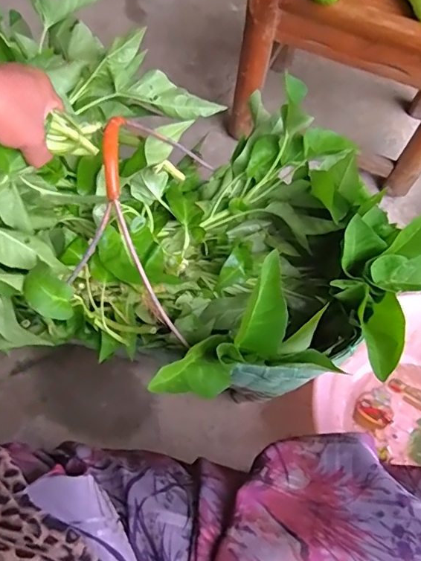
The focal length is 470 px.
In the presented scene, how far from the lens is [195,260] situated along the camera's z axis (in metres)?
0.643

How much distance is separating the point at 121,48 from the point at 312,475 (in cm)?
56.8

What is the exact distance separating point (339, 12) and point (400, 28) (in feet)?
0.304

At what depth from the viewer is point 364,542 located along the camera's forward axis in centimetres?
32.9

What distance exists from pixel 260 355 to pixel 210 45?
89.7 centimetres

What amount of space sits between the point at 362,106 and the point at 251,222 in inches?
22.90

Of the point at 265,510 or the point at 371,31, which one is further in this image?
the point at 371,31

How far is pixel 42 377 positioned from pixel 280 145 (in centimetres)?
51.5

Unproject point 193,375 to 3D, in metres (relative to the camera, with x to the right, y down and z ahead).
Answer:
(-0.019, 0.099, 0.491)

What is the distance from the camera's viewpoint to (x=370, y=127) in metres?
1.047

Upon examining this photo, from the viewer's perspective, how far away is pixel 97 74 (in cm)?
64.1

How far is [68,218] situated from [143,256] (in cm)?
11.0

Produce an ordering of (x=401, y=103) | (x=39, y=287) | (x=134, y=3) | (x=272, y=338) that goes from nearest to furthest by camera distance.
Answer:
(x=39, y=287) → (x=272, y=338) → (x=401, y=103) → (x=134, y=3)

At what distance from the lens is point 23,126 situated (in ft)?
1.277

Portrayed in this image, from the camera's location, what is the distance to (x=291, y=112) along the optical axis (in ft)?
1.864

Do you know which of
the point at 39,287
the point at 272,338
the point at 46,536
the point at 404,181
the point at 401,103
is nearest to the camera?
the point at 46,536

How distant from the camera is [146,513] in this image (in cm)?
34.9

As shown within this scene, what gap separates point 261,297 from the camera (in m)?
0.492

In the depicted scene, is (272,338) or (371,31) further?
(371,31)

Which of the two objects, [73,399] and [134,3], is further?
[134,3]

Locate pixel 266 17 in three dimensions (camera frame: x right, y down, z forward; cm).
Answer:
(8.8, -41.4, 74.7)

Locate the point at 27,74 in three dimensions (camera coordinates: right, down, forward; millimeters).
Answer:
(-150, -169, 384)

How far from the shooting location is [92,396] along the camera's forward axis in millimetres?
759
